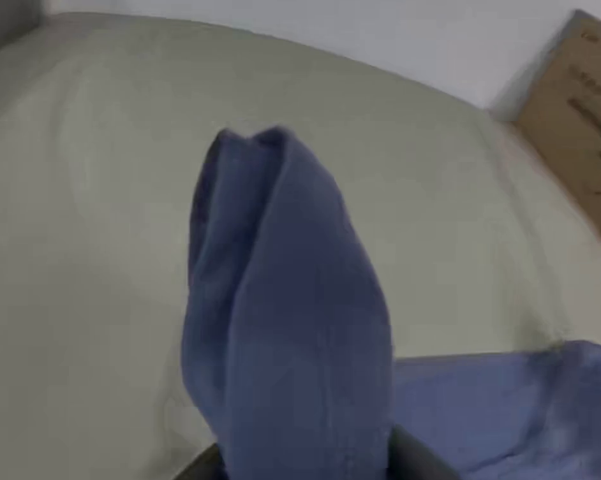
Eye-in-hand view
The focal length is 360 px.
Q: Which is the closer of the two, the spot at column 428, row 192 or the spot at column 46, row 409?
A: spot at column 46, row 409
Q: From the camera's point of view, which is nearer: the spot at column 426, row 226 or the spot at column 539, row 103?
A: spot at column 426, row 226
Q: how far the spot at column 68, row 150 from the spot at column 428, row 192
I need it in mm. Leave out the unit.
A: 512
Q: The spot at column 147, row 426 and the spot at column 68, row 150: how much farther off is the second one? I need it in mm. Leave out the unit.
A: 141
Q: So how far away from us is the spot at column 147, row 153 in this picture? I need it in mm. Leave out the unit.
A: 390
